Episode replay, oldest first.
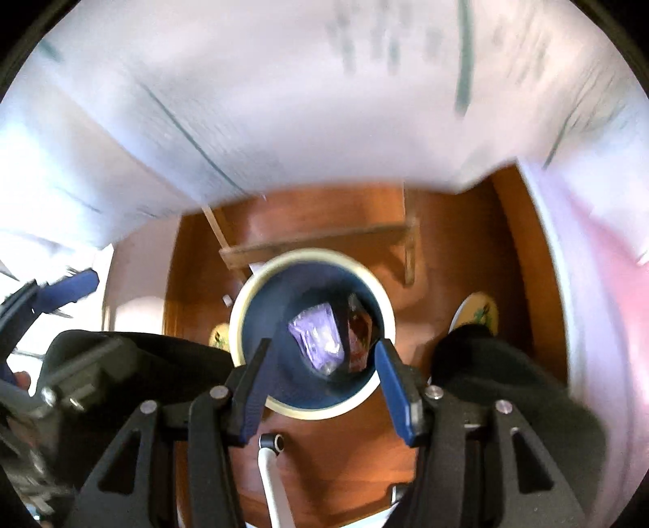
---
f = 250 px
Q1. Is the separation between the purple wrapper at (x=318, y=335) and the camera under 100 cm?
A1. yep

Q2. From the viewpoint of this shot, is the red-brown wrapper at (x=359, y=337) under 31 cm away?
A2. nope

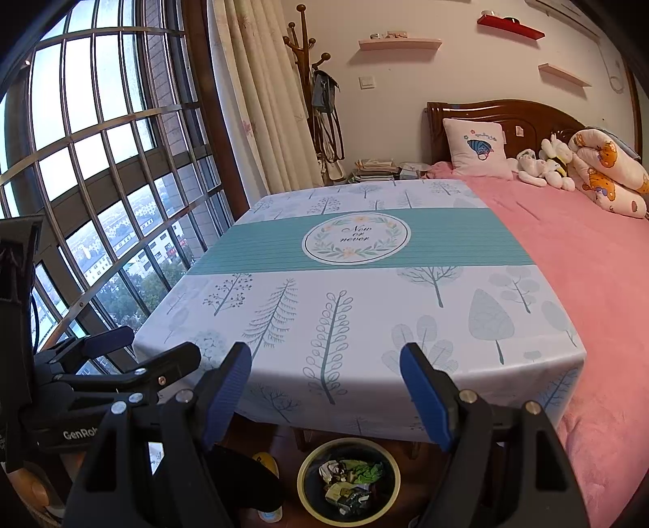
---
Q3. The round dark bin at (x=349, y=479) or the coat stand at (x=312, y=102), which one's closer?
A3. the round dark bin

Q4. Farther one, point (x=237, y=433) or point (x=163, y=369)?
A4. point (x=237, y=433)

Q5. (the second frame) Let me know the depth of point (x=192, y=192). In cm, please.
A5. 76.9 cm

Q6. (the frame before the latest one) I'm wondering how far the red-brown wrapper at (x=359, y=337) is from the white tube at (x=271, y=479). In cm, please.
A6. 38.5 cm

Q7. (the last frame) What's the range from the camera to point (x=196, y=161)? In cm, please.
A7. 76.3 cm

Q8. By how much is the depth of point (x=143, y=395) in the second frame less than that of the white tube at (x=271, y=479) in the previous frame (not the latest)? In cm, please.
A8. 33.3 cm

